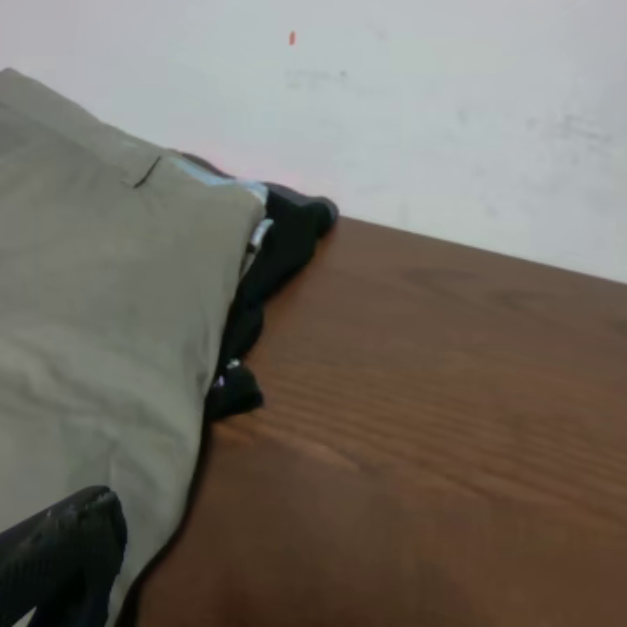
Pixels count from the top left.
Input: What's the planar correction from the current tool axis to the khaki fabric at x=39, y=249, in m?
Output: Go 0.223m to the left and 0.046m down.
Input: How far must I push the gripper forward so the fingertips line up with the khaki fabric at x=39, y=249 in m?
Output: Close to 0.262m.
